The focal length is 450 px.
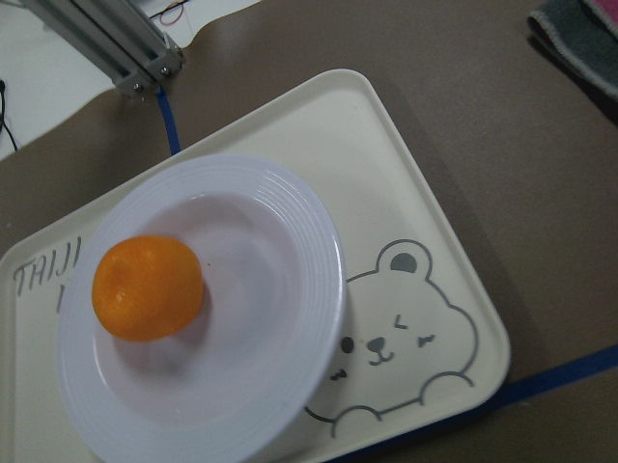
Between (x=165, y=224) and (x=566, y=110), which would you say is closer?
(x=566, y=110)

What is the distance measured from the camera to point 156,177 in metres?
0.336

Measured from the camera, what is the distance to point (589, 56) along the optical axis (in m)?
0.279

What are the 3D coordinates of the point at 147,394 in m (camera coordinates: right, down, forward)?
(-0.103, 0.104, 0.282)

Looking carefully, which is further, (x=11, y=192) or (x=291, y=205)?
(x=11, y=192)

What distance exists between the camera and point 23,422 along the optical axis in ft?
1.144

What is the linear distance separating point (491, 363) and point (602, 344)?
5.7cm

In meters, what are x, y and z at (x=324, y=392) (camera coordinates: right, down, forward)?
(0.010, 0.101, 0.277)

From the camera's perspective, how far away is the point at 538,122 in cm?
28.8

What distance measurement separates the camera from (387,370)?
268 millimetres

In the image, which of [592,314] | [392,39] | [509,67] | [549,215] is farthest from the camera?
[392,39]

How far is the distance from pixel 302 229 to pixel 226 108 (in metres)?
0.167

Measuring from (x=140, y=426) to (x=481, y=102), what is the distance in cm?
30.5

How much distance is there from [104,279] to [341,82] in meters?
0.223

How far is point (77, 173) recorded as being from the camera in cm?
43.3

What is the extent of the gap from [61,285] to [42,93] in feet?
1.462

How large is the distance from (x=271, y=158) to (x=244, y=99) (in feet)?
0.228

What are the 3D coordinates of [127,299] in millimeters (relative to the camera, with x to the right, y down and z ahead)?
(-106, 41, 260)

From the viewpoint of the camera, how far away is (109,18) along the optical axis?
37.1 centimetres

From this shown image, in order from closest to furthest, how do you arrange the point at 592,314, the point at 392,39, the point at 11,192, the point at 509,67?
the point at 592,314 < the point at 509,67 < the point at 392,39 < the point at 11,192

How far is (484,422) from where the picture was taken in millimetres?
243

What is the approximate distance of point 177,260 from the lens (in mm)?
278

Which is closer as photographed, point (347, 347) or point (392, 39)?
point (347, 347)
